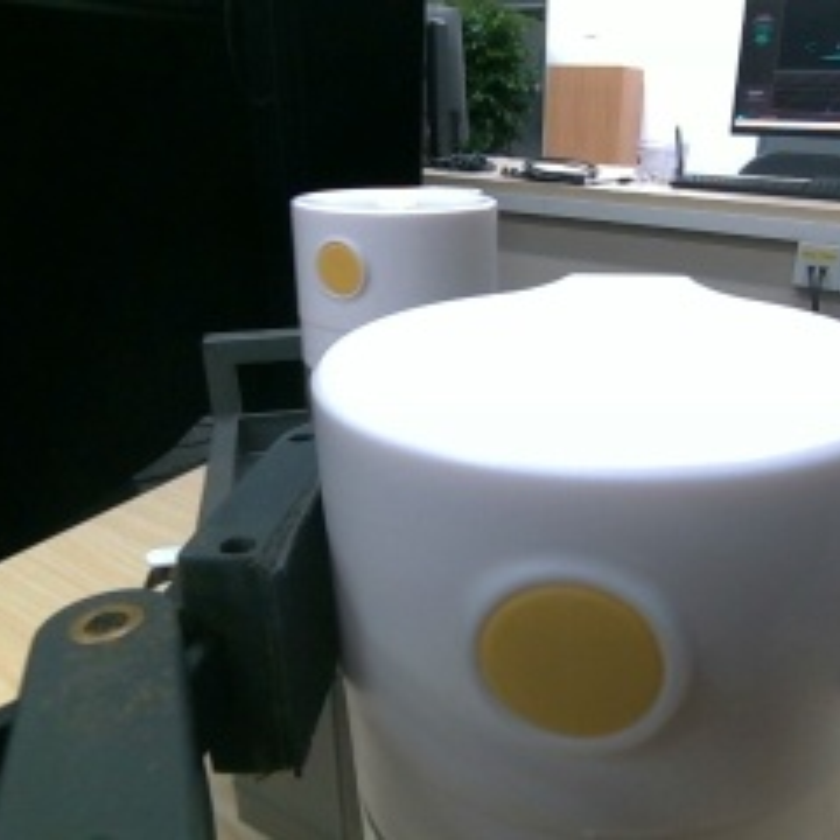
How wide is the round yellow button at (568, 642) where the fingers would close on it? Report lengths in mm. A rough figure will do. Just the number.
15

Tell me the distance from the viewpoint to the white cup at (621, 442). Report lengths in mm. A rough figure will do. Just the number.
59

